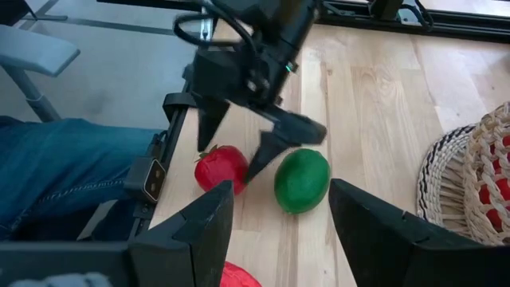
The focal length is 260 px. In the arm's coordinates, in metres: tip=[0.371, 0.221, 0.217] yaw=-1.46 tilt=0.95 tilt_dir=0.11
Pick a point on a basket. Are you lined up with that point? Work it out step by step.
Basket: at (470, 143)
Going straight down, the gripper lands at: (264, 269)
Gap right in the picture ≈ 0.241 m
Gap up in the picture ≈ 0.125 m
Picture right, in the arm's axes = (cos(yaw), sin(yaw)) = (cos(-1.46), sin(-1.46)) = (0.111, -0.994)
Picture up, in the arm's axes = (-sin(yaw), cos(yaw)) = (0.994, 0.111)
Move = gap right × picture right + gap up × picture up = 0.241 × (0.111, -0.994) + 0.125 × (0.994, 0.111) = (0.151, -0.226) m
Goal = tip + move = (0.371, 0.221) + (0.151, -0.226) = (0.522, -0.005) m
Distance to move = √(0.151² + (-0.226)²) = 0.272 m
Lined up (within 0.02 m)? 0.272 ≥ 0.02, so no
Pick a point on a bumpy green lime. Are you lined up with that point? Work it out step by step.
Bumpy green lime: at (301, 178)
Going straight down, the gripper lands at: (264, 269)
Gap right in the picture ≈ 0.042 m
Gap up in the picture ≈ 0.092 m
Picture right, in the arm's axes = (cos(yaw), sin(yaw)) = (cos(-1.46), sin(-1.46)) = (0.111, -0.994)
Picture up, in the arm's axes = (-sin(yaw), cos(yaw)) = (0.994, 0.111)
Move = gap right × picture right + gap up × picture up = 0.042 × (0.111, -0.994) + 0.092 × (0.994, 0.111) = (0.096, -0.032) m
Goal = tip + move = (0.371, 0.221) + (0.096, -0.032) = (0.467, 0.189) m
Distance to move = √(0.096² + (-0.032)²) = 0.101 m
Lined up (within 0.02 m)? 0.101 ≥ 0.02, so no
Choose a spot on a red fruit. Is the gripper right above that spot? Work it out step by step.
Red fruit: at (221, 166)
Going straight down, the gripper lands at: (264, 269)
Gap right in the picture ≈ -0.051 m
Gap up in the picture ≈ 0.100 m
Picture right, in the arm's axes = (cos(yaw), sin(yaw)) = (cos(-1.46), sin(-1.46)) = (0.111, -0.994)
Picture up, in the arm's axes = (-sin(yaw), cos(yaw)) = (0.994, 0.111)
Move = gap right × picture right + gap up × picture up = -0.051 × (0.111, -0.994) + 0.100 × (0.994, 0.111) = (0.094, 0.062) m
Goal = tip + move = (0.371, 0.221) + (0.094, 0.062) = (0.465, 0.283) m
Distance to move = √(0.094² + 0.062²) = 0.113 m
Lined up (within 0.02 m)? 0.113 ≥ 0.02, so no
